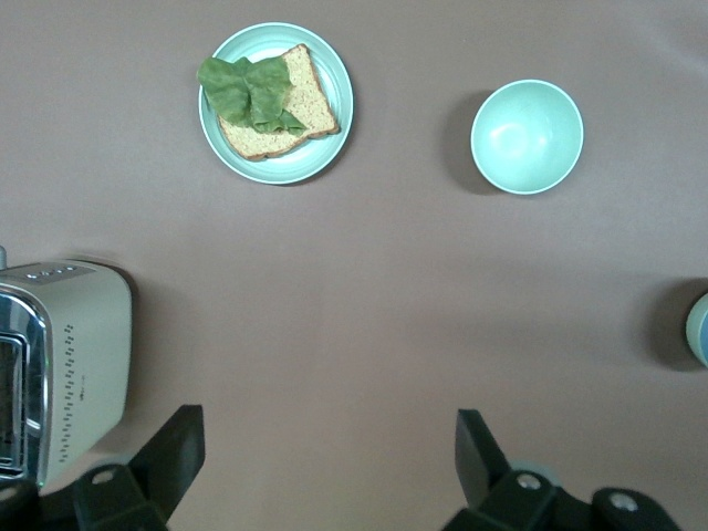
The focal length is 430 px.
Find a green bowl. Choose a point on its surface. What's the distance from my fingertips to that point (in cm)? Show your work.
Where the fingertips would meet: at (330, 432), depth ≈ 16.4 cm
Green bowl: at (527, 127), depth ≈ 55.8 cm
Ahead = object depth - fingertip depth = 55.8 - 16.4 = 39.4 cm
Right of the fingertips ≈ 23.2 cm
Down from the fingertips ≈ -24.9 cm
Distance = √(ahead² + right² + down²) = √(39.4² + 23.2² + (-24.9)²) = 52.1 cm
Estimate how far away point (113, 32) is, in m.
0.560
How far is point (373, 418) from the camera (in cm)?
63.0
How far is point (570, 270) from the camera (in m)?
0.592
